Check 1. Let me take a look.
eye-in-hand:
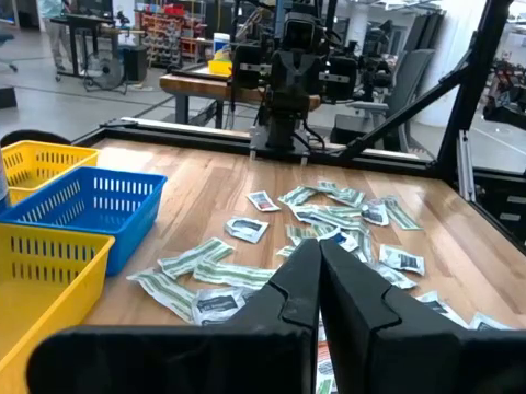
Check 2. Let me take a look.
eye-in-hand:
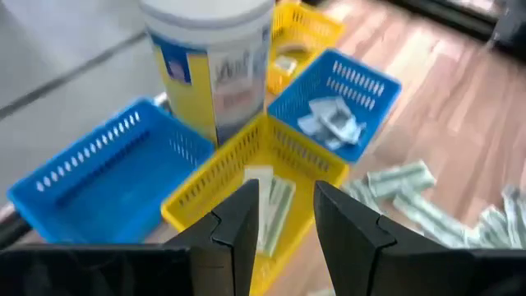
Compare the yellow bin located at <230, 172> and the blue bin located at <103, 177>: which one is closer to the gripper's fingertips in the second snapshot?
The yellow bin.
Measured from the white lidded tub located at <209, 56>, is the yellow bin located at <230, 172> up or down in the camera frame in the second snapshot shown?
Down.
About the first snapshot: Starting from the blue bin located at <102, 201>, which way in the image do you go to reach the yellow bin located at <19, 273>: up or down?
Down.
